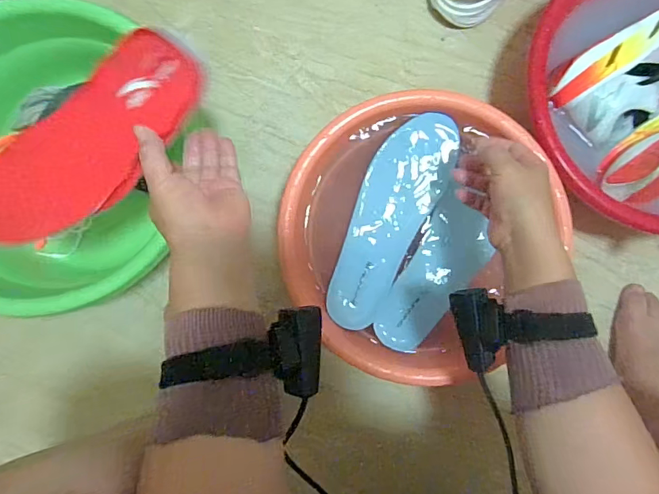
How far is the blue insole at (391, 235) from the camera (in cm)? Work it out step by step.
Opposite edges: (444, 114), (331, 318)
Actual size ≈ 29.4 cm
Size in pixels = √((444 − 331)² + (318 − 114)²) = 233 px
Focal length ≈ 440 px
Depth = focal length × actual size ÷ size in pixels = 440 × 29.4 ÷ 233 = 55.5 cm
